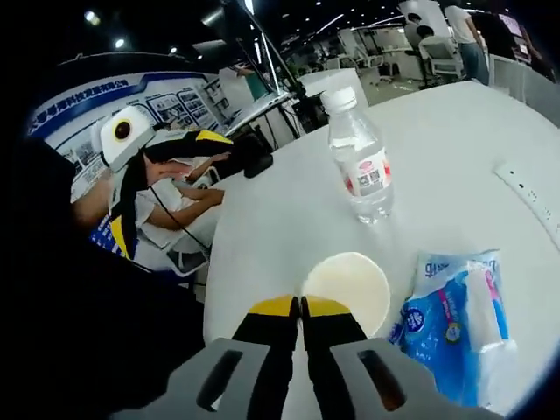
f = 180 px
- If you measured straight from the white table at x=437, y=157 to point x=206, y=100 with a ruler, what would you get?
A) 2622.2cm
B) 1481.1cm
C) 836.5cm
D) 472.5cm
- D) 472.5cm
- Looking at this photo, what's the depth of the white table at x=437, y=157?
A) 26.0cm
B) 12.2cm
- A) 26.0cm
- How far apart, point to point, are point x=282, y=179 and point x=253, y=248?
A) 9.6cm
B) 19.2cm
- B) 19.2cm
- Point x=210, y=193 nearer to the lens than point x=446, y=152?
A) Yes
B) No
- B) No
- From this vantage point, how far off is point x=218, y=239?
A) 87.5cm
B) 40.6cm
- B) 40.6cm
